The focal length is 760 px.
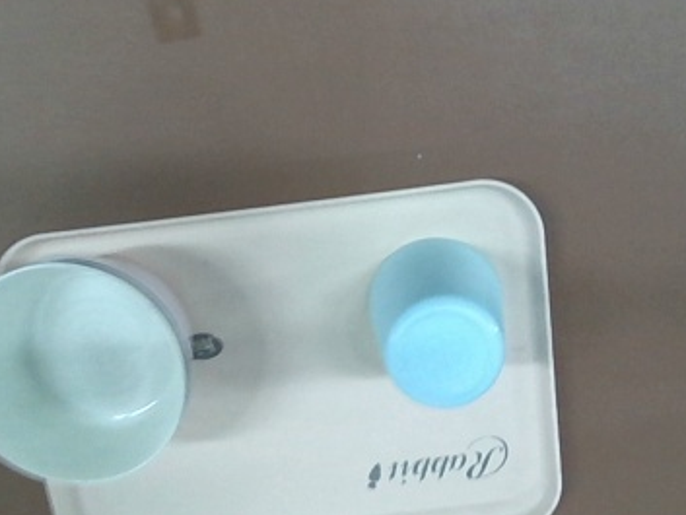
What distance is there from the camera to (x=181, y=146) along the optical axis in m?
0.416

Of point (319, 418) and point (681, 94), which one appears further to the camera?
point (319, 418)

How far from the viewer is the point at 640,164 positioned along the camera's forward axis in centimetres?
40.6

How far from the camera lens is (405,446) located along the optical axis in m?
0.452

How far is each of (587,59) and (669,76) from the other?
0.045 metres

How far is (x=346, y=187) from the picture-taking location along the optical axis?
41.8 cm

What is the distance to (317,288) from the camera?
43.1cm

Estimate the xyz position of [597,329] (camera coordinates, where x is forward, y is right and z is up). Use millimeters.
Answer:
(430, 149, -42)

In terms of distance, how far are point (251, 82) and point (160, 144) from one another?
61mm

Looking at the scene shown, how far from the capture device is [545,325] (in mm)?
429

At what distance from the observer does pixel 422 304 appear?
13.51 inches

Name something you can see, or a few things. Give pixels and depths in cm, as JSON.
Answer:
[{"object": "blue cup", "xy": [438, 321], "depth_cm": 34.1}, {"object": "wider pale bowl", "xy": [67, 372], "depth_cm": 43.1}]

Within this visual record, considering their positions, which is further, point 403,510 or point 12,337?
point 403,510

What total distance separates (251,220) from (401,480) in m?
0.183

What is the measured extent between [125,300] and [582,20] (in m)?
0.286

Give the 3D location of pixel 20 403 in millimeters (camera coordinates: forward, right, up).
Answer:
(414, -174, -79)

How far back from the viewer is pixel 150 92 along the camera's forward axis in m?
0.410
